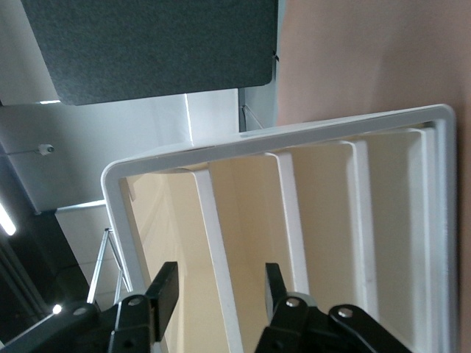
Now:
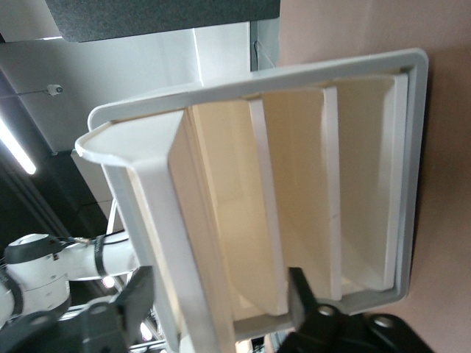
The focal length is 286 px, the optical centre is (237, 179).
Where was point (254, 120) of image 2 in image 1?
[282, 176]
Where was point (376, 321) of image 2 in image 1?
on the gripper
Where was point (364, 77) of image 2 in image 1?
[391, 131]
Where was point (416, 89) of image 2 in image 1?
[446, 142]
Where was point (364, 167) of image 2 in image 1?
[391, 224]
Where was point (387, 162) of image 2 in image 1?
[418, 218]
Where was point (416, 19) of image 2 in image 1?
[432, 77]
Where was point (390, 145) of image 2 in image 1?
[421, 201]
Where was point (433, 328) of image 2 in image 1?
out of view
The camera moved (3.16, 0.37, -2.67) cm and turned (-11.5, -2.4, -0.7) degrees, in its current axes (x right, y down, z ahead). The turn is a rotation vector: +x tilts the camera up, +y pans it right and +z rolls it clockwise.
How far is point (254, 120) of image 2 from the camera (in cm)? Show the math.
In image 1: (282, 176)
Lens distortion: small
With the camera's turn undone = (282, 176) rotated by (11.5, 2.4, 0.7) degrees = (296, 118)
Shift in x = 296 - 254 = 42 px
Pixels from centre = 296 - 237 = 59 px
Depth = (focal length * move right - pixels from centre * move ahead) / shift = (286 * 3.16 - 59 * (-2.67)) / 42 = (903.76 - (-157.53)) / 42 = 1061.29 / 42 = 25.3 cm
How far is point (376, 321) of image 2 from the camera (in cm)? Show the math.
In image 1: it moves with the camera, so can't triangulate
Estimated depth: about 10.3 cm
